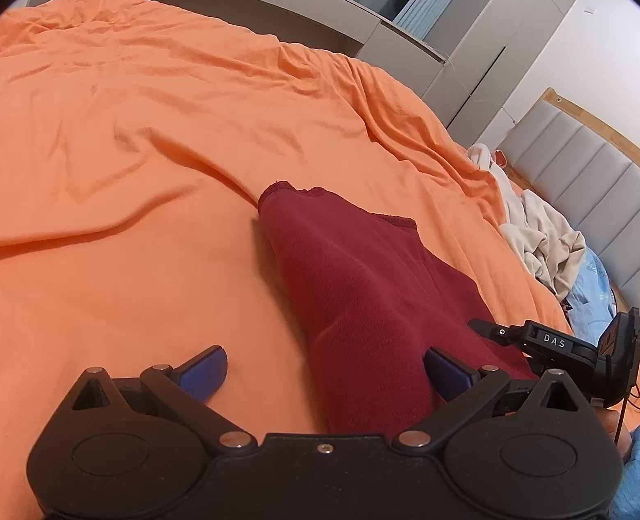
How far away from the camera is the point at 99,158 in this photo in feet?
0.757

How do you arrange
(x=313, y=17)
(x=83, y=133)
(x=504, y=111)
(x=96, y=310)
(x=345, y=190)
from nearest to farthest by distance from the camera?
(x=96, y=310)
(x=83, y=133)
(x=345, y=190)
(x=313, y=17)
(x=504, y=111)

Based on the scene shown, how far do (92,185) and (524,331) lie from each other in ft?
1.314

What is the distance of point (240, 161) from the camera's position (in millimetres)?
315

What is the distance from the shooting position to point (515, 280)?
43.1 centimetres

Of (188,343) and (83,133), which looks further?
(83,133)

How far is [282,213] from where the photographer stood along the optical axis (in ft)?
0.720

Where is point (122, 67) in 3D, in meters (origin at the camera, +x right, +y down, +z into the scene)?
(-0.368, -0.365, 0.396)

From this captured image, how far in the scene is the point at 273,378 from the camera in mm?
172

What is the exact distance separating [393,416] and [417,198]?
445 mm

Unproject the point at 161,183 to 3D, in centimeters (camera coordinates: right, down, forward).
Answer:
(-14.2, -7.0, 24.2)

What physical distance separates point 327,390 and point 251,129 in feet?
1.206

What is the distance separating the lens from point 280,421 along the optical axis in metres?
0.152

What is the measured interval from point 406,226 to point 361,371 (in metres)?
0.201

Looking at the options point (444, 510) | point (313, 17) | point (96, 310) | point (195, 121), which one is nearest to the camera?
point (444, 510)

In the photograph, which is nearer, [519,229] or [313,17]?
[519,229]

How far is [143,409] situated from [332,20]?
5.806 feet

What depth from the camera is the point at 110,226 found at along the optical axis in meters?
0.186

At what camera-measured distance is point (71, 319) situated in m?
0.130

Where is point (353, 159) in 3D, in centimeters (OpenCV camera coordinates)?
(5.7, -17.3, 50.5)

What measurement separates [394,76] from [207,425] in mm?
1885

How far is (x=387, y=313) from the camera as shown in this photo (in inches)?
6.04
